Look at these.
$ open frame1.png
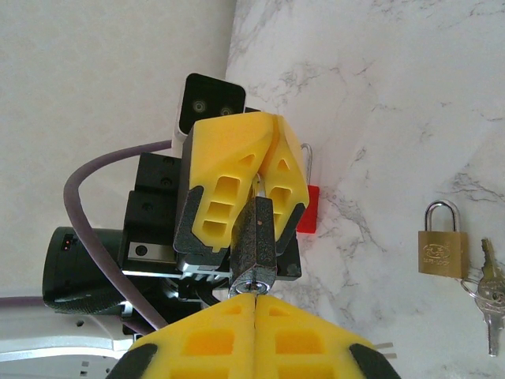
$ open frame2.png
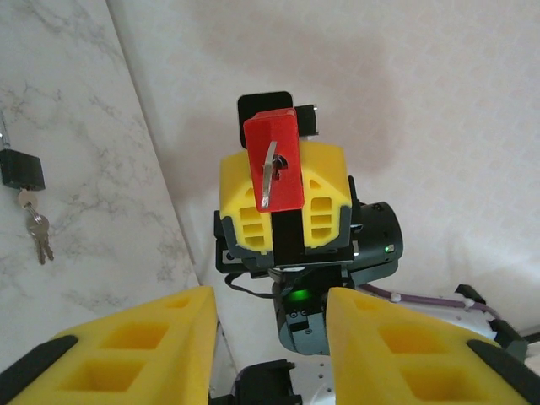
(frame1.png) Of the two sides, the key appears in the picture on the right.
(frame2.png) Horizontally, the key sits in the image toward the left.
